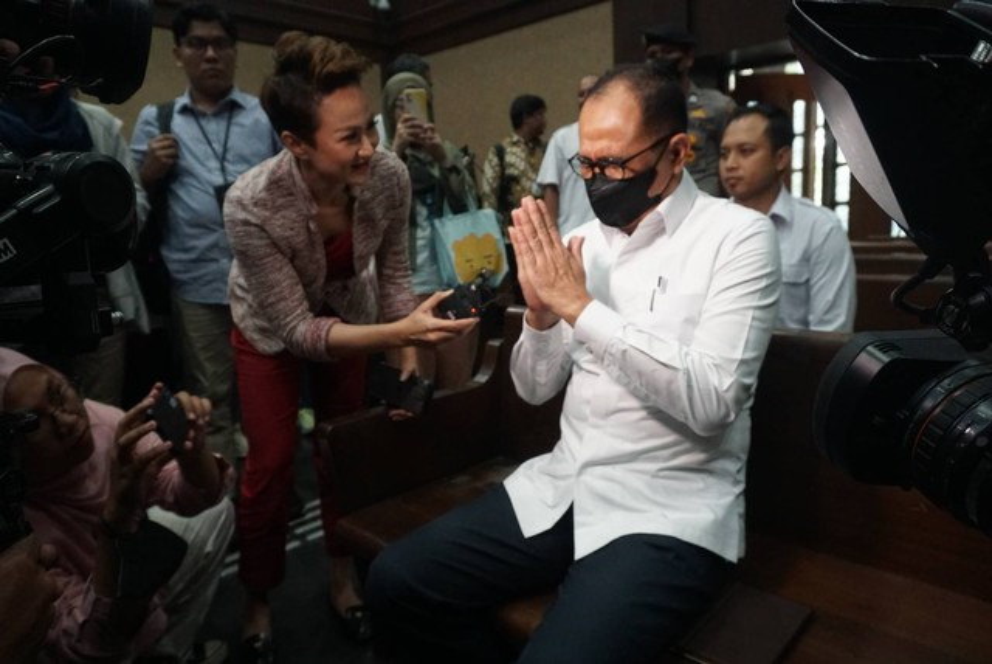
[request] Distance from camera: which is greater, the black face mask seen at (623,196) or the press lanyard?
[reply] Probably the press lanyard.
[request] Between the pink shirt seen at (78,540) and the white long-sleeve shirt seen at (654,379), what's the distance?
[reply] I get 114 centimetres.
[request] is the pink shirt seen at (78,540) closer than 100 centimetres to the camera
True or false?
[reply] false
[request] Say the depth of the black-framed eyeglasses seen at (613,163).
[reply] I'd say 198 centimetres.
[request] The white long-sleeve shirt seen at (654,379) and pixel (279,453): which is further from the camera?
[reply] Pixel (279,453) sits farther back.
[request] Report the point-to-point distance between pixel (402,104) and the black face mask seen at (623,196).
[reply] approx 158 centimetres
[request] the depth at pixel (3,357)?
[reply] I'd say 201 centimetres.
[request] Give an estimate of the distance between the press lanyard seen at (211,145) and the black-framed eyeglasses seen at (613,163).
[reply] Estimated: 150 centimetres.
